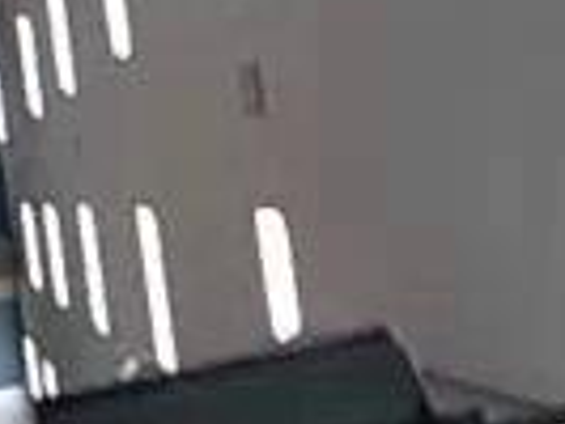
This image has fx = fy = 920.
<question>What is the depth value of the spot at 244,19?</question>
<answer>14.1 ft</answer>
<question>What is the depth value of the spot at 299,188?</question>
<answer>13.4 ft</answer>
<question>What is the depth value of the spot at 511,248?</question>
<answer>9.4 ft</answer>
